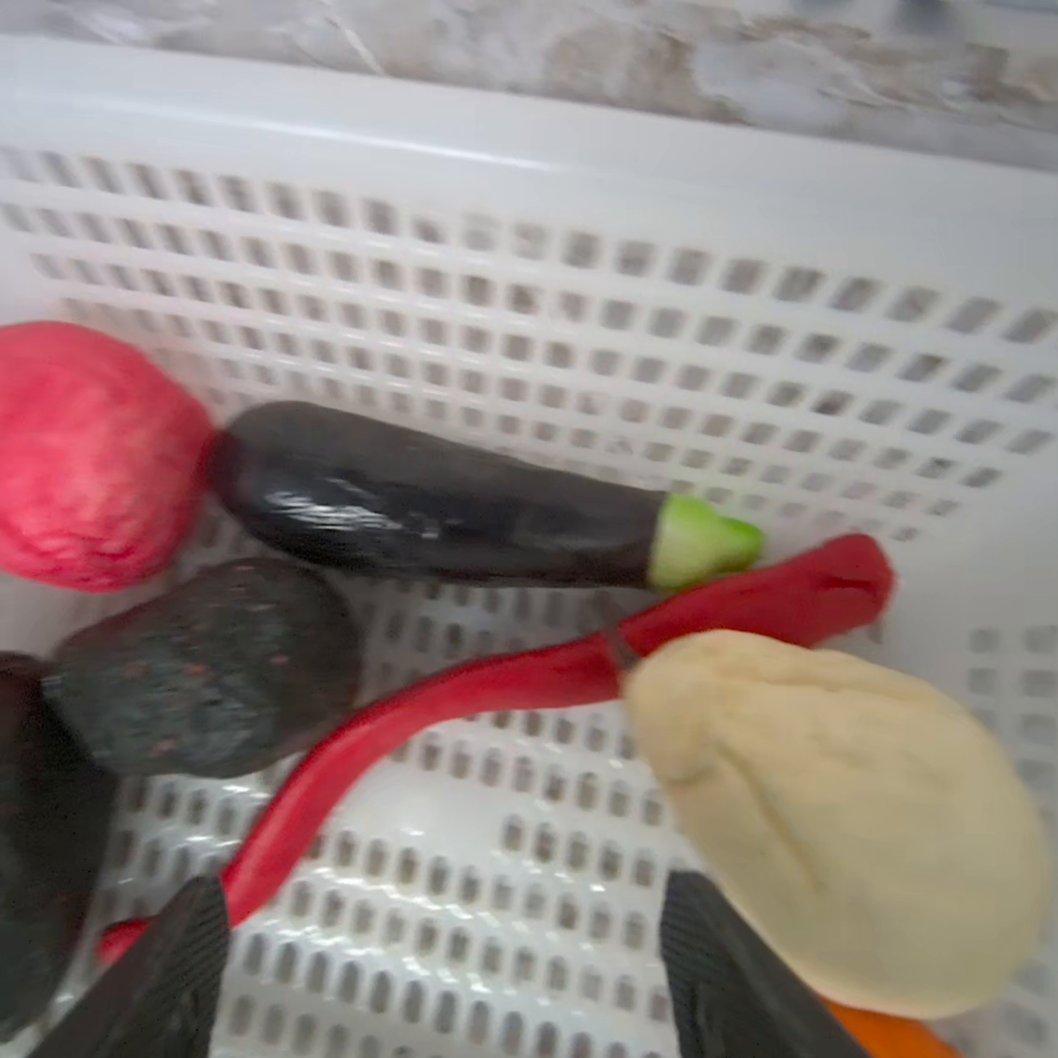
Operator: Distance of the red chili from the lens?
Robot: 17.2 centimetres
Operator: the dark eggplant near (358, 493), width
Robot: 3.4 centimetres
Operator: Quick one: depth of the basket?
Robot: 12.5 centimetres
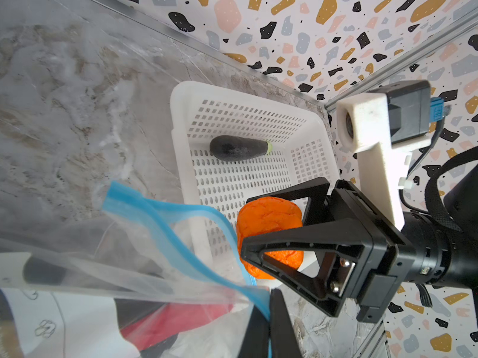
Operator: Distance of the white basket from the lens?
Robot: 29.9 centimetres
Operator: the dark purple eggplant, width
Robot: 3.9 centimetres
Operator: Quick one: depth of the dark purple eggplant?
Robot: 34.7 centimetres
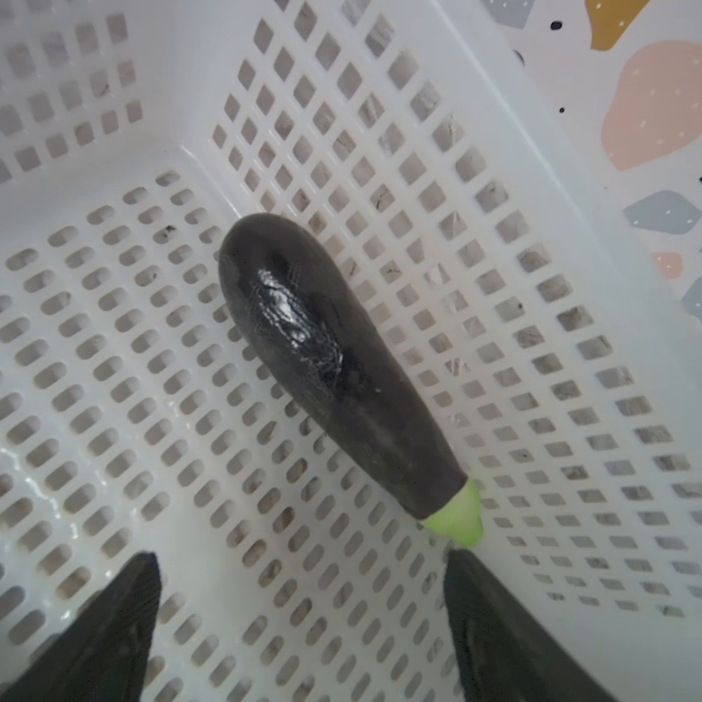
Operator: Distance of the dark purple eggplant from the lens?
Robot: 13.4 centimetres
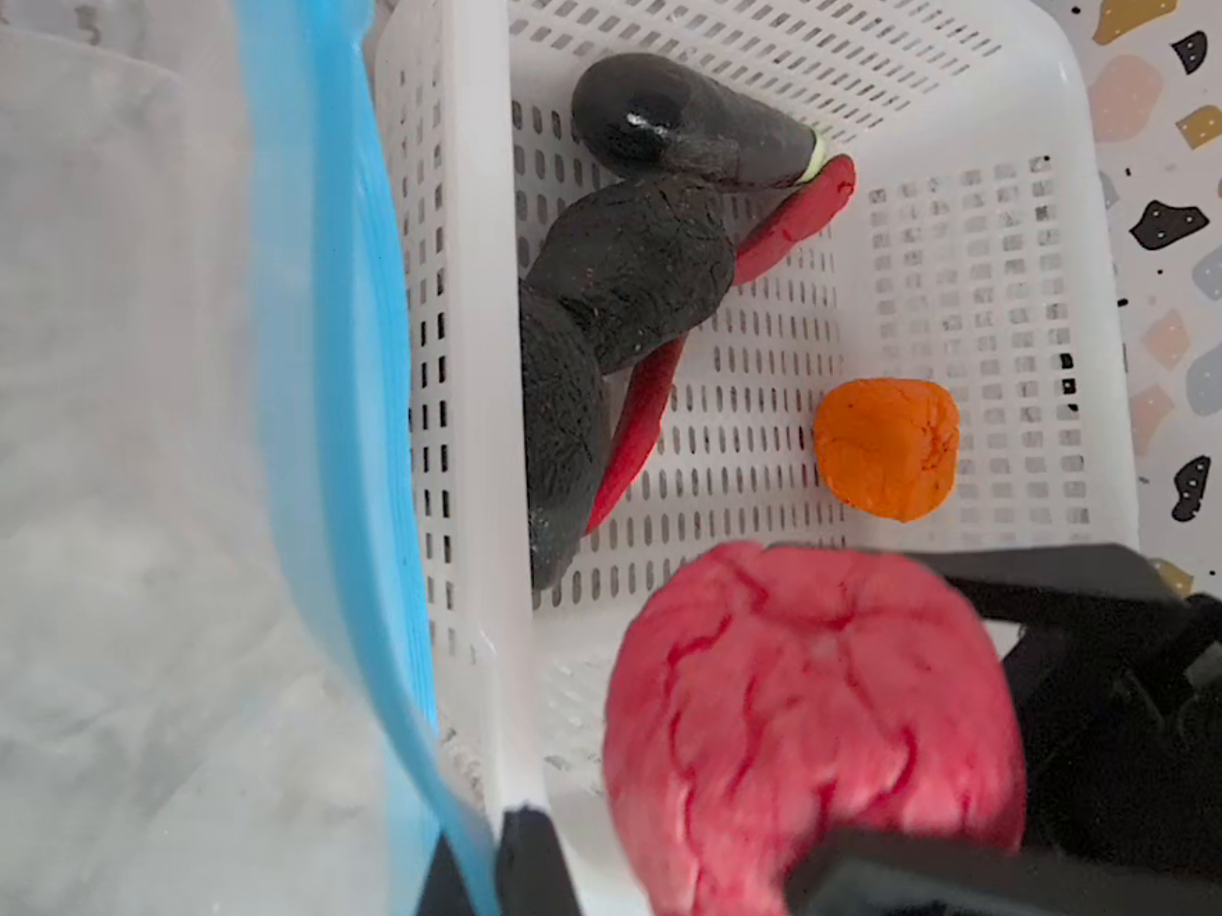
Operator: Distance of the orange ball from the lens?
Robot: 40.1 centimetres
